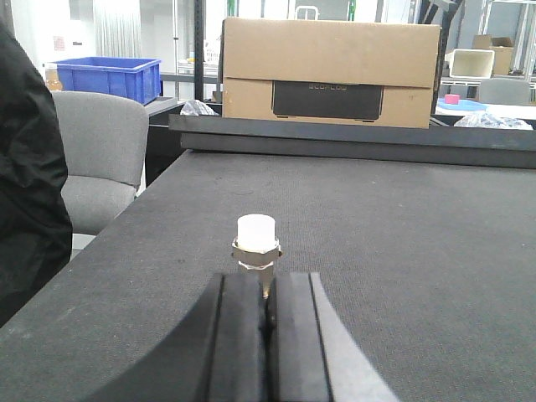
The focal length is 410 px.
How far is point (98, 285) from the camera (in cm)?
42.8
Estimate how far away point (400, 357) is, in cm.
34.4
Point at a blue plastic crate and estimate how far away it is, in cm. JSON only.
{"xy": [113, 77], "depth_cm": 130.4}
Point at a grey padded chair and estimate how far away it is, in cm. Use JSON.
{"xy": [96, 160], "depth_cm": 107.7}
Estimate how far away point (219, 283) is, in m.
0.099
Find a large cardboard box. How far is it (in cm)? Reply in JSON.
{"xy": [331, 70], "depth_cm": 85.6}
